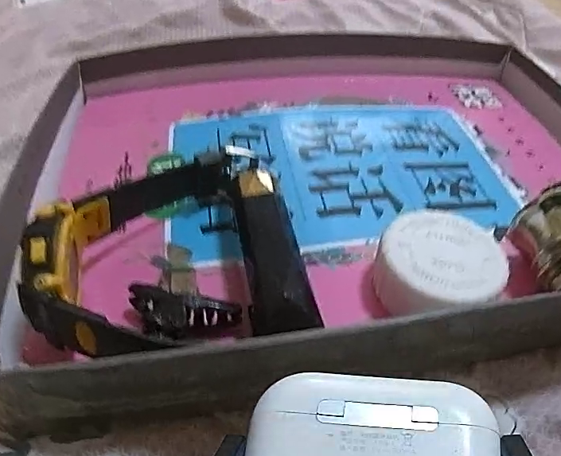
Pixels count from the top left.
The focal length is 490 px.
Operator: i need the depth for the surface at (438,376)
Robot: 0.164 m
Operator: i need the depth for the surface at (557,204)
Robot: 0.164 m
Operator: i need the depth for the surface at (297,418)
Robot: 0.101 m
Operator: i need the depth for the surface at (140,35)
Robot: 0.379 m
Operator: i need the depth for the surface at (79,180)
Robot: 0.236 m
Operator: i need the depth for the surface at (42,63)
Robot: 0.345 m
